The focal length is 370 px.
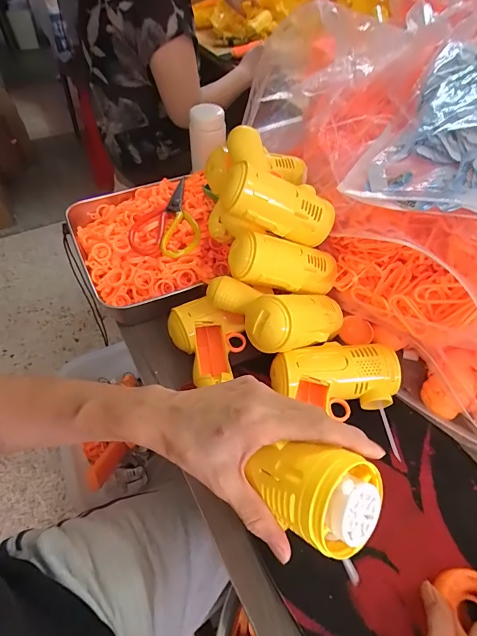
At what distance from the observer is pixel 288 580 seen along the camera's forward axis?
12.17 inches

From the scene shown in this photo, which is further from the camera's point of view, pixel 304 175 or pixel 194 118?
pixel 194 118

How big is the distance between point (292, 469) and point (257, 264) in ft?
0.771

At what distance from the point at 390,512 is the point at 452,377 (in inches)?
6.18

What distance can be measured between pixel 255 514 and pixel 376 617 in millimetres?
165

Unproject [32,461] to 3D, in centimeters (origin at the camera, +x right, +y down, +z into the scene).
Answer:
(-57.8, 40.3, 103.8)

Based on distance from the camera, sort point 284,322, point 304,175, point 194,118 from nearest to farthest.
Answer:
point 284,322, point 304,175, point 194,118

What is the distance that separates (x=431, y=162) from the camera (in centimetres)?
40.1

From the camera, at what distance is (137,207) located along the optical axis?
1.694 ft

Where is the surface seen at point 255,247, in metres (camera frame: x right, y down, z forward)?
(0.019, -0.076, 0.402)

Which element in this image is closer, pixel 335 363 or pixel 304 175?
pixel 335 363

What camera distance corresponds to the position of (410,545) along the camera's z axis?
33.2 centimetres

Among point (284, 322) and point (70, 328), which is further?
point (70, 328)

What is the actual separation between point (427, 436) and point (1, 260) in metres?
1.664

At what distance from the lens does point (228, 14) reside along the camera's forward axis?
126.1cm

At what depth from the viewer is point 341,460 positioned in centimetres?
21.6

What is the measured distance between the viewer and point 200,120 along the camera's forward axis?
22.63 inches

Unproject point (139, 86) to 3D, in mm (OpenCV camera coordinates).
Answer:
(-249, -580, 926)

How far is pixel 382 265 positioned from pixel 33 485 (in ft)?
3.481

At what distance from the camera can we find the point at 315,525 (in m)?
0.208

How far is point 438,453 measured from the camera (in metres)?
0.382

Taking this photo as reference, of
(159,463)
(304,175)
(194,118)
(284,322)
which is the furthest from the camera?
(159,463)

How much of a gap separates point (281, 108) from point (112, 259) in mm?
314
